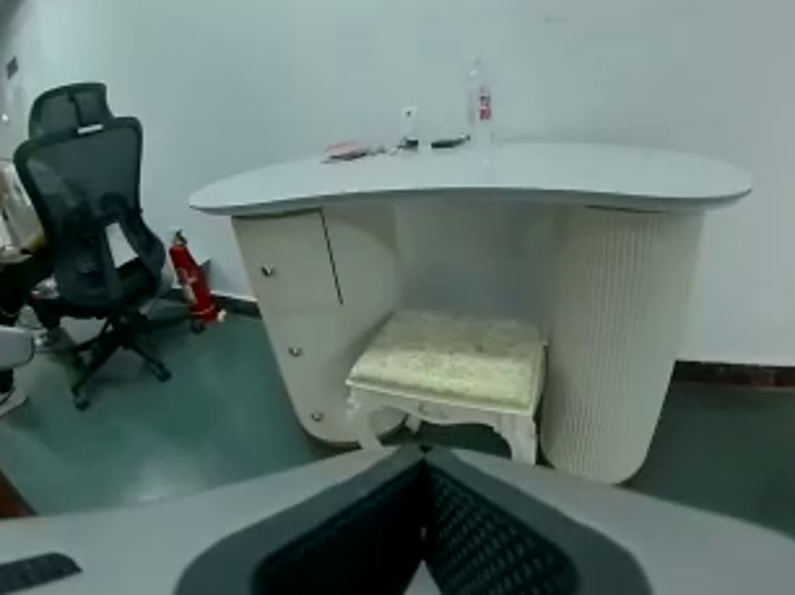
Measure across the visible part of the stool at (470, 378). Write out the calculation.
Real size ≈ 35.3 cm
Edges: (361, 352), (542, 396)
Size in the image = √((542 − 361)² + (396 − 352)²) = 186 px
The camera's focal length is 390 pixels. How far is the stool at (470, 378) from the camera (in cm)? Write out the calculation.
Distance = focal length × real size ÷ size in the image = 390 × 35.3 ÷ 186 = 74.0 cm
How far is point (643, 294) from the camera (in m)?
0.606
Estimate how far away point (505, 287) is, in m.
1.153
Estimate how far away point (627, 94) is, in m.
0.855
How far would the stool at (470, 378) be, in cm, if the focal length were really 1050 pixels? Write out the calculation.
Distance = focal length × real size ÷ size in the image = 1050 × 35.3 ÷ 186 = 199.3 cm
